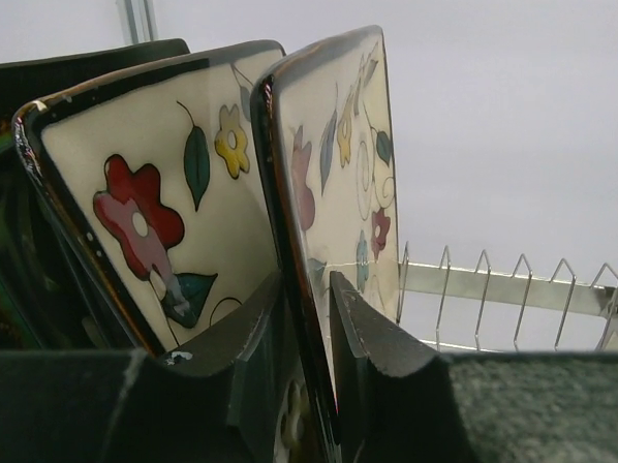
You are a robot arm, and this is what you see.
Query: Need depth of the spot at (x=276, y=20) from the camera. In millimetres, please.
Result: approximately 471 mm
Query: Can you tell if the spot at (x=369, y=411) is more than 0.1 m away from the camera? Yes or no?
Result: no
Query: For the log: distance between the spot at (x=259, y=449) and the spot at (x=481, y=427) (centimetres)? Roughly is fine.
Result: approximately 8 cm
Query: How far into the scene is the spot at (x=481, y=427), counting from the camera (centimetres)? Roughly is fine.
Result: approximately 3 cm
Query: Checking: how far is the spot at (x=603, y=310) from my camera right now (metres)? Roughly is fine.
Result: approximately 0.32 m
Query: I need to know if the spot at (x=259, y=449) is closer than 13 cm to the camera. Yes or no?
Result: yes
